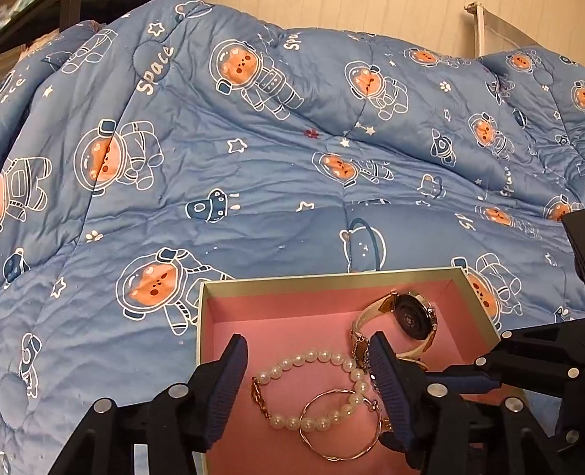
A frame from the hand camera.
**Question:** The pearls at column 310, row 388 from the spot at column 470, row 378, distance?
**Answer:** Around 10 cm.

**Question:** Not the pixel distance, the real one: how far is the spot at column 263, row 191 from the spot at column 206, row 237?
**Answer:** Around 9 cm.

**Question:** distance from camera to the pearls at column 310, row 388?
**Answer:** Around 16 cm.

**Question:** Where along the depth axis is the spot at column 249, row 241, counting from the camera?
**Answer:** Around 25 cm.

